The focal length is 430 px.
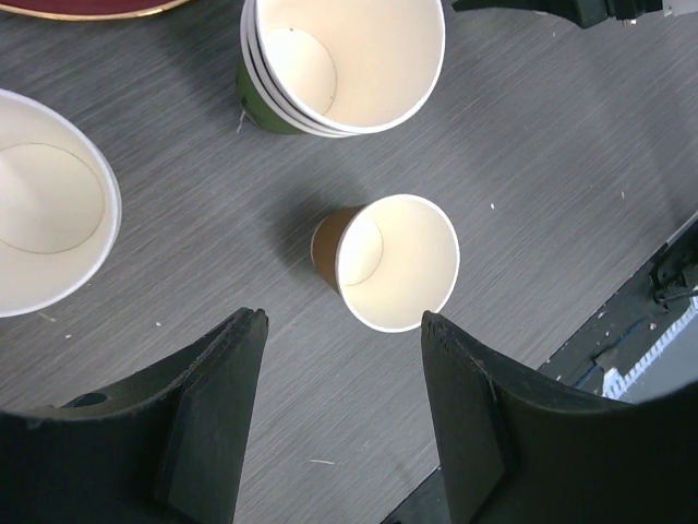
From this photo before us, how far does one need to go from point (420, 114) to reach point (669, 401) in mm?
350

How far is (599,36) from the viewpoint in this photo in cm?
42.6

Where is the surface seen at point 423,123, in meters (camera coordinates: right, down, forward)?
(0.063, -0.119, 0.364)

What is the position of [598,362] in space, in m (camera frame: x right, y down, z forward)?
(0.292, 0.116, 0.499)

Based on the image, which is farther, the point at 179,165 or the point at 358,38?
the point at 179,165

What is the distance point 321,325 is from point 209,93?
0.194 meters

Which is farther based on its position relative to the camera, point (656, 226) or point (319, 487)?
point (656, 226)

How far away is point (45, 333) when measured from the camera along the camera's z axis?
0.278 meters

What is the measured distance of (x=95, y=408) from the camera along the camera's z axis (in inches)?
2.52

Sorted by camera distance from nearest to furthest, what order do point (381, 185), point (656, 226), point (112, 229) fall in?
1. point (112, 229)
2. point (381, 185)
3. point (656, 226)

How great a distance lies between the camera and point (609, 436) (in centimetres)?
4.6

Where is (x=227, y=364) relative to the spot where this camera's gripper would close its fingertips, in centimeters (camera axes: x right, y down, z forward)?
(-2.7, 0.6, -4.4)

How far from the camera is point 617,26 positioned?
0.434m

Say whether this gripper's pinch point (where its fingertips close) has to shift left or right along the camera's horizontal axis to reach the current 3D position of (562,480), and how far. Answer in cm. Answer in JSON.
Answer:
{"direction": "right", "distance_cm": 3.2}

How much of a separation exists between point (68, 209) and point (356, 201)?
0.652 ft

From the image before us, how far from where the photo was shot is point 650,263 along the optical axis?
20.26 inches

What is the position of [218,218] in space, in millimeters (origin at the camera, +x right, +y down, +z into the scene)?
(-95, -33, 310)

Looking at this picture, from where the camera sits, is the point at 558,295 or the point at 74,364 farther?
the point at 558,295

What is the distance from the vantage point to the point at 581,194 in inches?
17.75

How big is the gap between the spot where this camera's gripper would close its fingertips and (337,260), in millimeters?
107

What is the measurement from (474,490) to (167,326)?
269mm

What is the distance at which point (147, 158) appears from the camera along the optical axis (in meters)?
0.285

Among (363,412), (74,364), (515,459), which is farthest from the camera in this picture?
(363,412)

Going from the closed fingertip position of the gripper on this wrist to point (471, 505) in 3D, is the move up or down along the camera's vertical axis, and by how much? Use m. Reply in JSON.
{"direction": "down", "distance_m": 0.034}

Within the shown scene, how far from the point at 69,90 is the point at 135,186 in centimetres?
6.7

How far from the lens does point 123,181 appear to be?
28.2cm

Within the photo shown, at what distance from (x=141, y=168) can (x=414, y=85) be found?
0.188m
